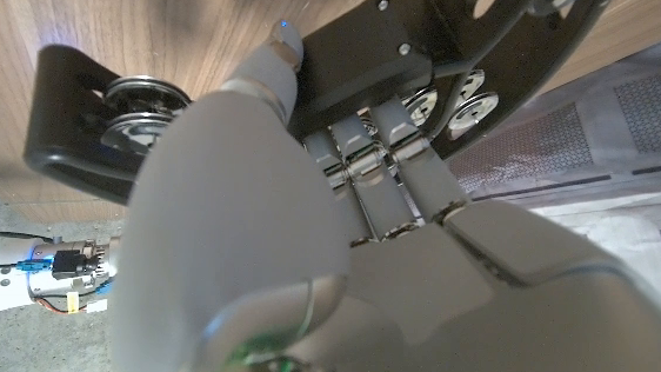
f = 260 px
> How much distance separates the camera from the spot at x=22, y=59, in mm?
193 mm
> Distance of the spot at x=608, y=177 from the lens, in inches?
14.3 in
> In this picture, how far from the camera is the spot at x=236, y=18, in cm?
19.9 cm
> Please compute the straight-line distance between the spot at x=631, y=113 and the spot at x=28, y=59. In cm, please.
65.4 cm
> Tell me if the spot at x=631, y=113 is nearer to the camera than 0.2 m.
No
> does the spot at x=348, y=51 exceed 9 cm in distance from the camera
Yes
